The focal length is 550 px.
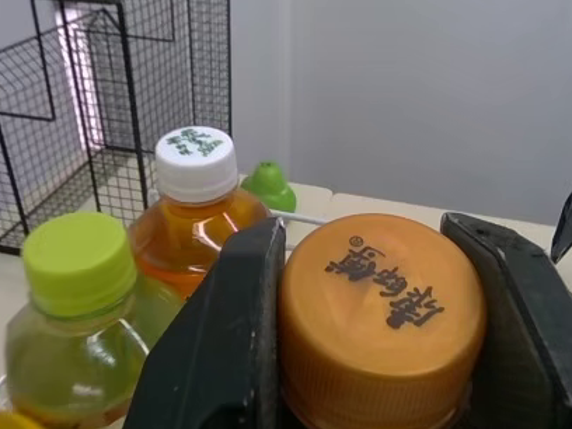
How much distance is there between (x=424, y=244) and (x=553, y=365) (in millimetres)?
30

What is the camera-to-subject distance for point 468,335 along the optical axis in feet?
0.239

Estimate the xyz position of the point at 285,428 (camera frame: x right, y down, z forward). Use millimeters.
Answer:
(0, 31, 83)

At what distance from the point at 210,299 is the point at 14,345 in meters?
0.148

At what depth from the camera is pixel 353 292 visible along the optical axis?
78mm

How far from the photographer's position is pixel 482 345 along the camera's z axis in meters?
0.076

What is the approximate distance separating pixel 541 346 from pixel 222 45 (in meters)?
0.803

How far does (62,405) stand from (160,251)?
66 mm

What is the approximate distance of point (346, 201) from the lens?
679 millimetres

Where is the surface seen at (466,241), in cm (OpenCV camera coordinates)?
(2.8, 0.4, 8.6)

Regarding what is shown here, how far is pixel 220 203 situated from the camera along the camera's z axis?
0.217 meters

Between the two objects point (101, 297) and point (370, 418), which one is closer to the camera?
point (370, 418)

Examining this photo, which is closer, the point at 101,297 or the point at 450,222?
the point at 450,222

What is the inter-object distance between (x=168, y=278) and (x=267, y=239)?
14.7cm

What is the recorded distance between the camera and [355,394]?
0.236 feet

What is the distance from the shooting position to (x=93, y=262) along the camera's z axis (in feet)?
0.551

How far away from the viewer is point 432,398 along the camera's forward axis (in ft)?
0.240

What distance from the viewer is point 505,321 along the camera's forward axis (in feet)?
0.228

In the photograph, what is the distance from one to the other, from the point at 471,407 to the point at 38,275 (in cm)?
13.2

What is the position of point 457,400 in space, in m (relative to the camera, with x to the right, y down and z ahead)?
(0.024, 0.026, 0.078)
